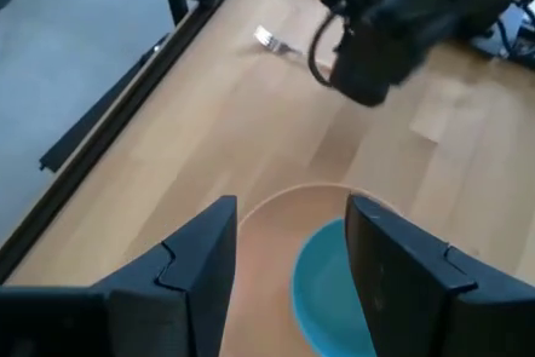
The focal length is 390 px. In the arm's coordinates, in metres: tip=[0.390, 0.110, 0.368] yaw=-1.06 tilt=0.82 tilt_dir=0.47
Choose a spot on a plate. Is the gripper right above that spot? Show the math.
Plate: pixel (272, 228)
Spot straight below the gripper: (254, 314)
Gap right in the picture ≈ 0.022 m
Gap up in the picture ≈ 0.097 m
Picture right, in the arm's axes = (cos(yaw), sin(yaw)) = (cos(-1.06), sin(-1.06)) = (0.489, -0.872)
Picture up, in the arm's axes = (-sin(yaw), cos(yaw)) = (0.872, 0.489)
Move = gap right × picture right + gap up × picture up = 0.022 × (0.489, -0.872) + 0.097 × (0.872, 0.489) = (0.095, 0.028) m
New position = tip + move = (0.390, 0.110) + (0.095, 0.028) = (0.485, 0.138) m
Length of the move = √(0.095² + 0.028²) = 0.099 m
Lined up (within 0.02 m)? 0.099 ≥ 0.02, so no
